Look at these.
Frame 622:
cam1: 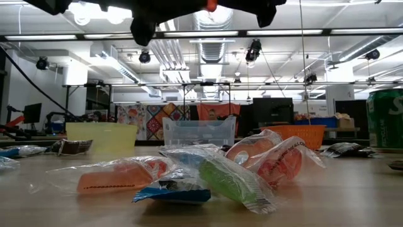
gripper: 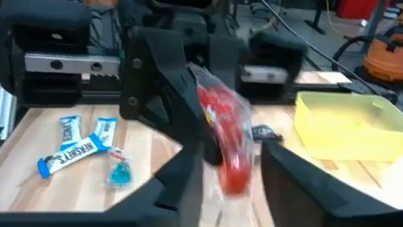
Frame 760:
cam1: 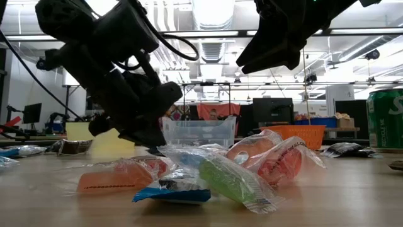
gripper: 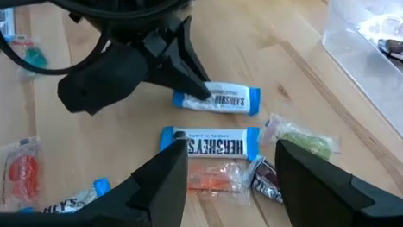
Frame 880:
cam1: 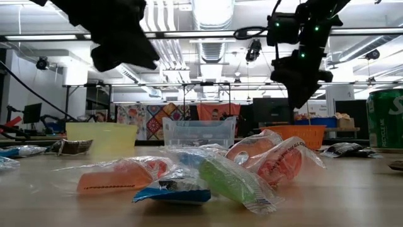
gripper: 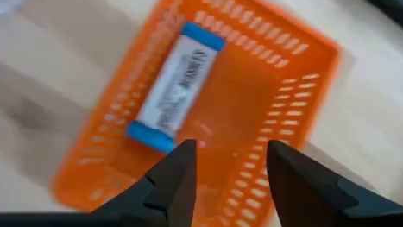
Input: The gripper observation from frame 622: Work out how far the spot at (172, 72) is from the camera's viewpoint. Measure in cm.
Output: Looks like 14.6 centimetres.
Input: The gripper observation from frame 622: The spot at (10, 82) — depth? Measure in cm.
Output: The camera is 15.0 centimetres from the spot at (10, 82).
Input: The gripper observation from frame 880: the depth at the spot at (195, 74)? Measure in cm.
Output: Maybe 20.0 centimetres.
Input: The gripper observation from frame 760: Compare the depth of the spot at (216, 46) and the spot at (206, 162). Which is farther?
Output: Looks like the spot at (216, 46).
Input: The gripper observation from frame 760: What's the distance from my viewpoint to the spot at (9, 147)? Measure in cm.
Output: It's about 29.0 centimetres away.
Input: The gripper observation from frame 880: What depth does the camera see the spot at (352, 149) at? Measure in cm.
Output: Maybe 22.8 centimetres.
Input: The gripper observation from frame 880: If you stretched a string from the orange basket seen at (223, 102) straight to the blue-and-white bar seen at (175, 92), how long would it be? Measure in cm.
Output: Roughly 3.8 centimetres in a straight line.
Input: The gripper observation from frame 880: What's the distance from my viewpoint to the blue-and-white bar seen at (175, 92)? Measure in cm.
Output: I'd estimate 19.7 centimetres.
